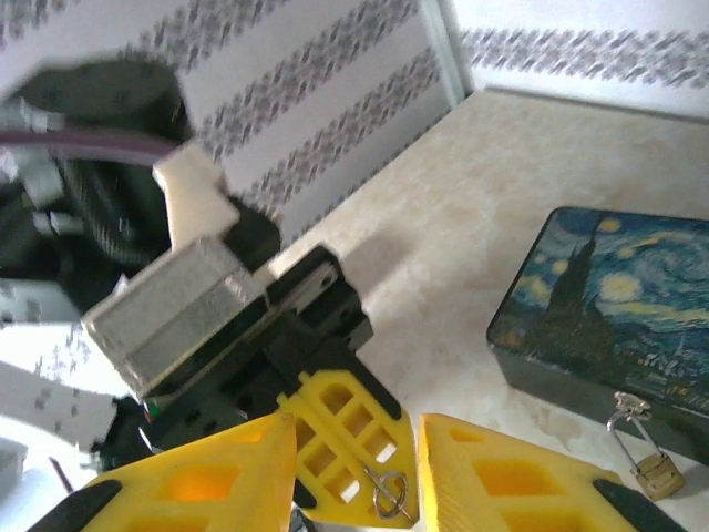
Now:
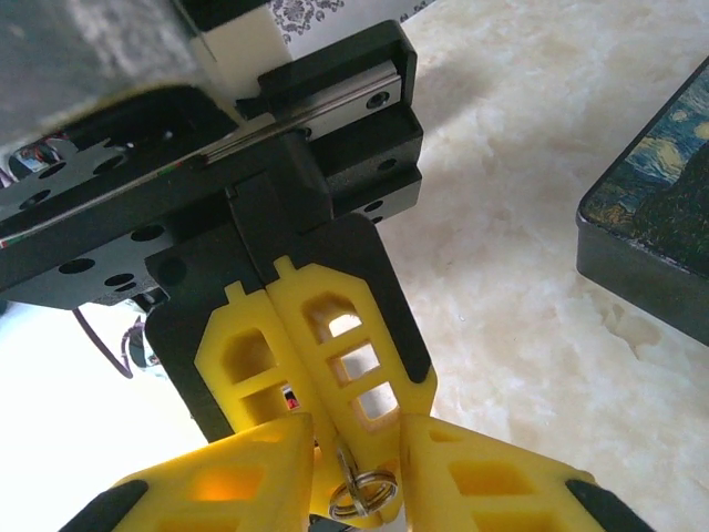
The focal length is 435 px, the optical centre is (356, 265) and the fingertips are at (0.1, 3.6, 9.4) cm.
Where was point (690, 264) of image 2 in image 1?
[570, 366]
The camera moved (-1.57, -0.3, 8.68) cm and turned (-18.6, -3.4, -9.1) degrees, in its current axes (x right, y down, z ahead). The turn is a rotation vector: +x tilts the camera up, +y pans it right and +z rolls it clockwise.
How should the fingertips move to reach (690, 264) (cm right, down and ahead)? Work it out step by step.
Match in image 1: (570, 366)
Lens distortion: small
Corrected for the turn = (570, 366) rotated by (18.6, 3.4, 9.1) degrees = (587, 259)
Disparity in x = 587 - 690 = -103 px
Pixels from centre = 587 - 356 = 231 px
Depth = (focal length × move right - pixels from centre × move ahead) / disparity = (435 × (-1.57) - 231 × 8.68) / (-103) = (-682.95 - 2005.08) / (-103) = -2688.03 / (-103) = 26.1 cm
Right of the camera ≈ 20.4 cm
Down from the camera ≈ -0.1 cm
Offset = (right, down, depth) - fingertips = (20.4, -0.1, 26.1) - (0.1, 3.6, 9.4) = (20.3, -3.7, 16.7) cm
Between the fingers? no
